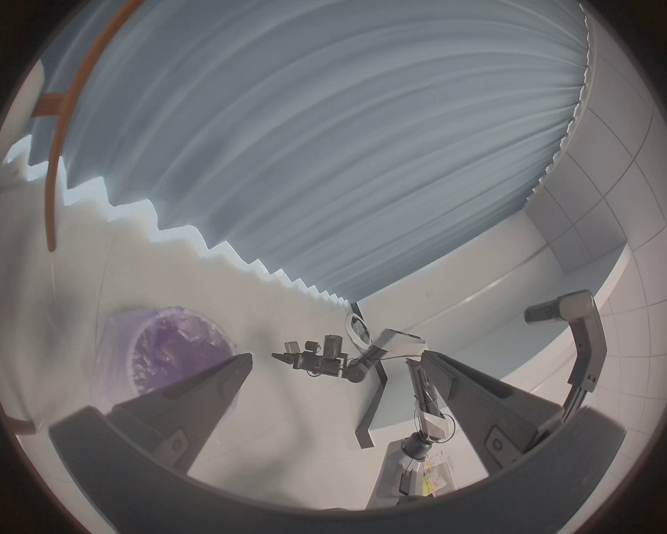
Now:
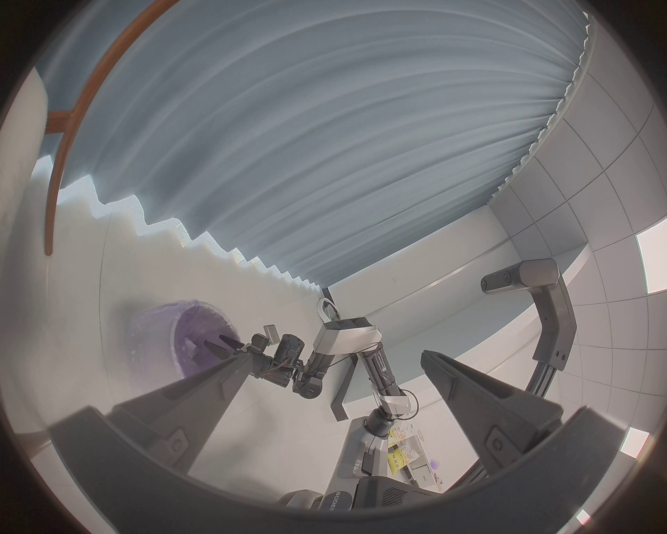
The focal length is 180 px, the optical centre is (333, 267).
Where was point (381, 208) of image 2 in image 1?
[414, 214]
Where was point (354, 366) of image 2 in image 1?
[383, 388]
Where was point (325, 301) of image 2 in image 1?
[354, 317]
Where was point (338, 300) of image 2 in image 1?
[367, 316]
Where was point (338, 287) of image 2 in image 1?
[367, 302]
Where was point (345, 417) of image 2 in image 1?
[371, 445]
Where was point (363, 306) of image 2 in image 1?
[396, 322]
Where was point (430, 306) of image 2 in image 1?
[466, 323]
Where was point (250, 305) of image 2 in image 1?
[272, 320]
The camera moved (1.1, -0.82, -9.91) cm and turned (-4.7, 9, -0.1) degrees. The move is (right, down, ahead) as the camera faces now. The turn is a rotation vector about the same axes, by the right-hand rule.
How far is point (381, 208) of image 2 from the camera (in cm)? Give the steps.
Match in image 1: (414, 214)
Lens distortion: too large to triangulate
Depth by eye ≈ 115.7 cm
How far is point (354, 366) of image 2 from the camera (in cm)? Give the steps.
Match in image 1: (383, 388)
Lens distortion: too large to triangulate
Depth by eye ≈ 194.0 cm
